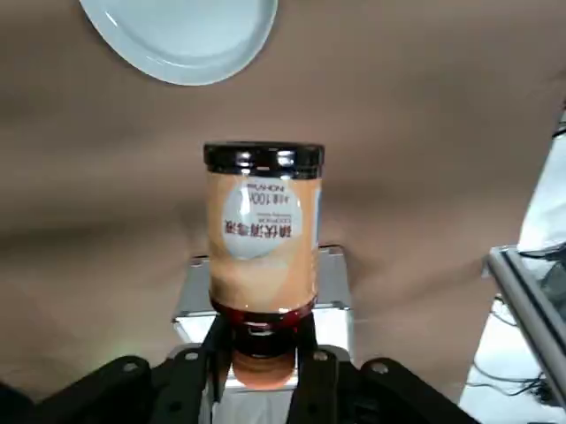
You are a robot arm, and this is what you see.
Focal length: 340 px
- How long is the lid at 271,155 at its longest point in cm? Round it. Leave out the unit.
= 4
- Depth of the lid at 271,155 from the viewer in cm? Round it. Leave out the unit.
= 10
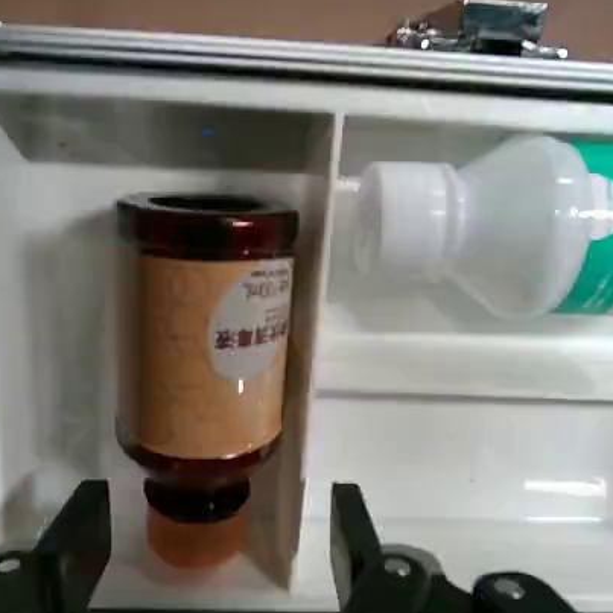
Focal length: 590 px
- How long is the brown bottle at 206,260 at its longest point in cm? Round it. Leave out the unit.
= 10
- Depth of the latch at 472,25 from the viewer in cm? Round it. Leave out the unit.
= 12
